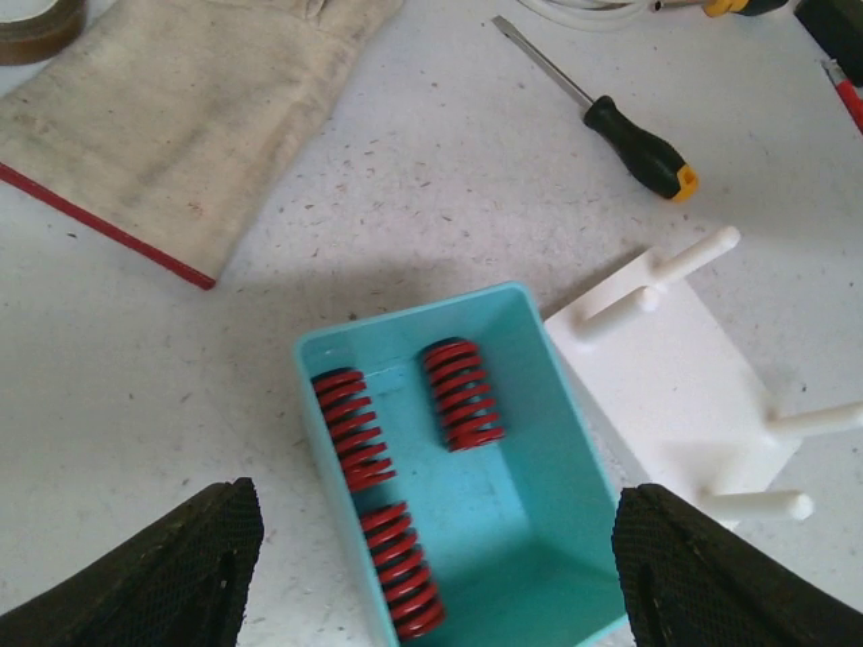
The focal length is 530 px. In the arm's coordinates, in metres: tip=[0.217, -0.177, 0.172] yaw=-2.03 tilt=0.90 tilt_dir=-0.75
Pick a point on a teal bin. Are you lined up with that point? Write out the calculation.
Teal bin: at (575, 417)
Going straight down, the gripper lands at: (348, 532)
Error right in the image ≈ 0.097 m
Error up in the image ≈ 0.048 m
Image right, in the arm's axes = (cos(yaw), sin(yaw)) = (cos(-2.03), sin(-2.03)) = (-0.443, -0.896)
Image up, in the arm's axes = (-sin(yaw), cos(yaw)) = (0.896, -0.443)
Move = error right × image right + error up × image up = 0.097 × (-0.443, -0.896) + 0.048 × (0.896, -0.443) = (0.000, -0.108) m
New position = tip + move = (0.217, -0.177) + (0.000, -0.108) = (0.217, -0.285) m
Length of the move = √(0.000² + (-0.108)²) = 0.108 m
Lined up (within 0.02 m)? 0.108 ≥ 0.02, so no
